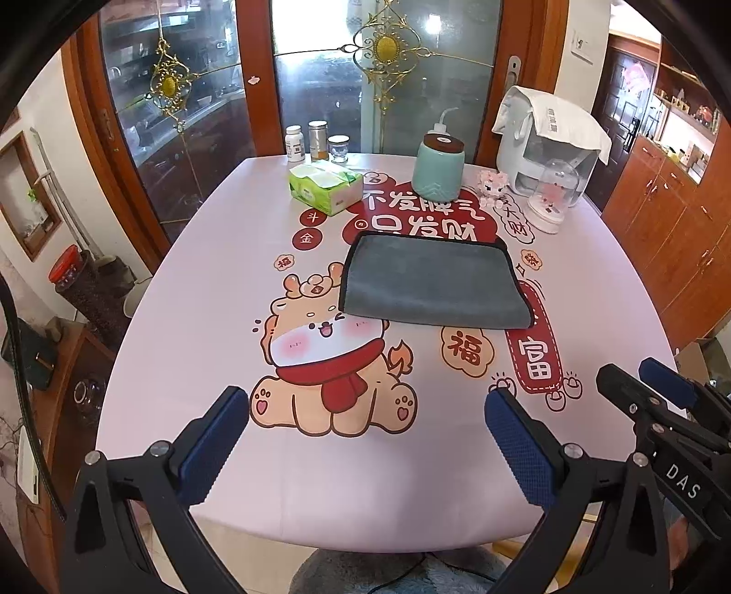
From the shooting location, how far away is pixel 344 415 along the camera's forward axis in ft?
1.051

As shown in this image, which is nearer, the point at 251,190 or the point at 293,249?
the point at 293,249

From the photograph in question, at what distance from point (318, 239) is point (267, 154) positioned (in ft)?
1.582

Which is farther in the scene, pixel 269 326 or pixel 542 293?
pixel 542 293

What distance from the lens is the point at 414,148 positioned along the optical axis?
2.490ft

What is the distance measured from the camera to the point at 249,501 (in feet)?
0.825

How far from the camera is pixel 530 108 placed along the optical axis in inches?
17.02

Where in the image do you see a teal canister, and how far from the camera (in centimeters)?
(439, 167), 51.1 centimeters

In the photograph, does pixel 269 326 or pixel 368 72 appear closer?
pixel 269 326

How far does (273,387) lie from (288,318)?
0.350ft

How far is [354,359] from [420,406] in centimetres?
10.5

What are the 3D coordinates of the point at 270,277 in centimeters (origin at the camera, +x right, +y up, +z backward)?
(-15.3, 5.3, -44.5)

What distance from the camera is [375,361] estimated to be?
0.363 metres

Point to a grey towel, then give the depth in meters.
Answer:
(432, 281), 0.431 meters

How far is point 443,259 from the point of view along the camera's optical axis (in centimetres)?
46.4

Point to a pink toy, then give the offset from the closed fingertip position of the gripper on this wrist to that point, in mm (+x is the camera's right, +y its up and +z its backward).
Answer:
(494, 183), offset (295, 320, -412)

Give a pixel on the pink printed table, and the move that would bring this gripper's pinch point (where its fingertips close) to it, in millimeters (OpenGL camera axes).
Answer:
(192, 320), offset (-276, 17, -264)

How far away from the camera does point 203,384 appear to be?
0.335m

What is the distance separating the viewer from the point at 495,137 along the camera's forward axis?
2.146ft

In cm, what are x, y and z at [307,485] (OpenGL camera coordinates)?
(-6.3, -19.9, -27.0)

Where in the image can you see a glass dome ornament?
(555,194)

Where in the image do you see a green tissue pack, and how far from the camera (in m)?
(325, 188), 0.495 m

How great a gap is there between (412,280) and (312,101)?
0.624 metres
